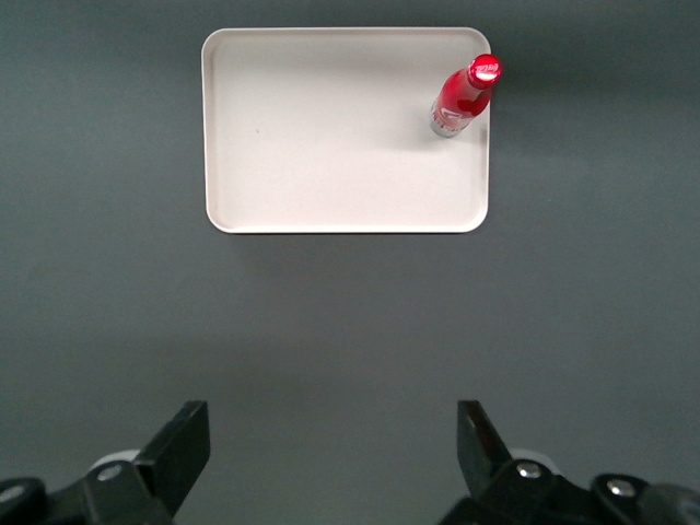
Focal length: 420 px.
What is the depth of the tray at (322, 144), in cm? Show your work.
Real size ≈ 37.5 cm
Opposite edges: (205, 130), (488, 130)
Apparent size = 488 − 205 = 283 px
Depth = focal length × real size ÷ apparent size = 420 × 37.5 ÷ 283 = 55.7 cm
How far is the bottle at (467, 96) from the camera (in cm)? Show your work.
Real size ≈ 4.9 cm
Opposite edges: (448, 78), (482, 111)
Apparent size = √((482 − 448)² + (111 − 78)²) = 47 px
Depth = focal length × real size ÷ apparent size = 420 × 4.9 ÷ 47 = 43.8 cm
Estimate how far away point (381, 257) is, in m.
0.573
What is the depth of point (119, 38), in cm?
54.5
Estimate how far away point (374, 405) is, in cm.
59.2
